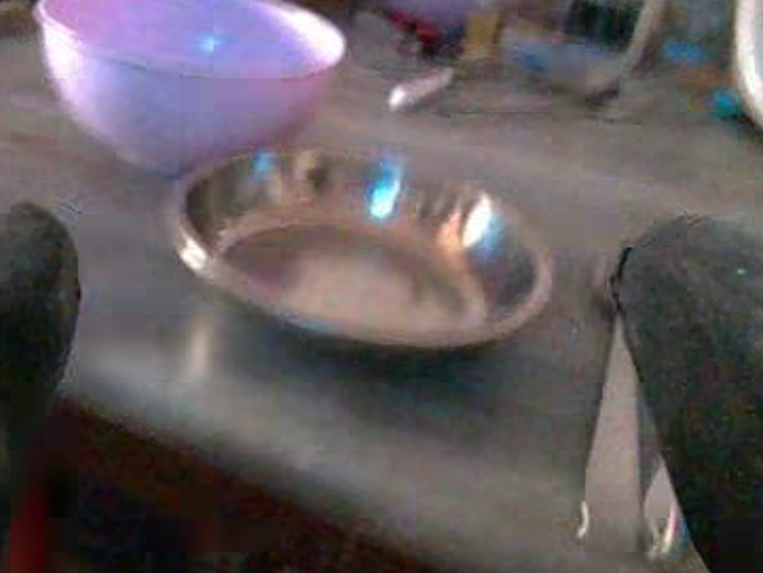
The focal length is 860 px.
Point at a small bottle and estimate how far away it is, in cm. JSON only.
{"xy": [485, 17], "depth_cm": 63.9}
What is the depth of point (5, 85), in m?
0.45
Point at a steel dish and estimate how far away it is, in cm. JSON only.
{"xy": [358, 250], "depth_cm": 34.0}
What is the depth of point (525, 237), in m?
0.33
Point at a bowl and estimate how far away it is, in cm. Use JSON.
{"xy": [184, 75], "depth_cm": 32.9}
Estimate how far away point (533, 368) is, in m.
0.29
